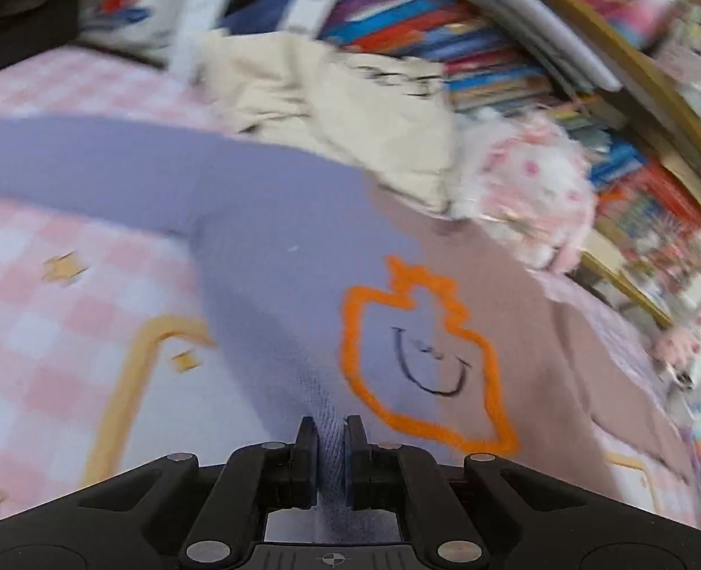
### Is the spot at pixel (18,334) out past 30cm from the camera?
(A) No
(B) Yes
A

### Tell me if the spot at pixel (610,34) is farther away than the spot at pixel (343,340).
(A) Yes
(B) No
A

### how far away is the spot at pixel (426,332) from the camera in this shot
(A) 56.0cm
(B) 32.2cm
B

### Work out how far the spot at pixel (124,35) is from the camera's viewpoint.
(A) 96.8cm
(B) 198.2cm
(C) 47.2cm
C

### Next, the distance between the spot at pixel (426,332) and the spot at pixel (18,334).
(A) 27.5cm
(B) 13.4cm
A

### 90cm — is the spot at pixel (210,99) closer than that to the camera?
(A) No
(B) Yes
B

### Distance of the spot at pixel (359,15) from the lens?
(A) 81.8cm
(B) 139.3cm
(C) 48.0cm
C

